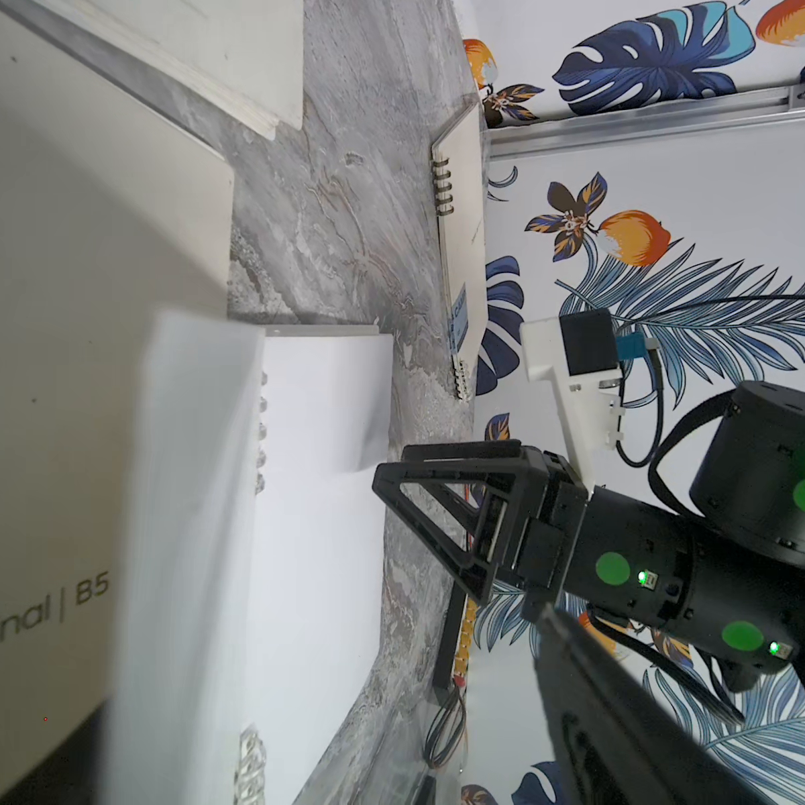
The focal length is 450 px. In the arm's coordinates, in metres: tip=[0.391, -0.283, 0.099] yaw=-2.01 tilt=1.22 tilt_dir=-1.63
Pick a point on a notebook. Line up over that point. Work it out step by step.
Notebook: pixel (455, 152)
Spot straight below the gripper: (104, 562)
Gap right in the picture ≈ 0.354 m
Gap up in the picture ≈ 0.211 m
Picture right, in the arm's axes = (cos(yaw), sin(yaw)) = (cos(-2.01), sin(-2.01)) = (-0.425, -0.905)
Picture up, in the arm's axes = (-sin(yaw), cos(yaw)) = (0.905, -0.425)
Move = gap right · picture right + gap up · picture up = 0.354 · (-0.425, -0.905) + 0.211 · (0.905, -0.425) = (0.041, -0.410) m
New position = tip + move = (0.391, -0.283) + (0.041, -0.410) = (0.432, -0.693) m
Length of the move = √(0.041² + (-0.410)²) = 0.412 m
Already lined up (within 0.02 m)? 0.412 ≥ 0.02, so no
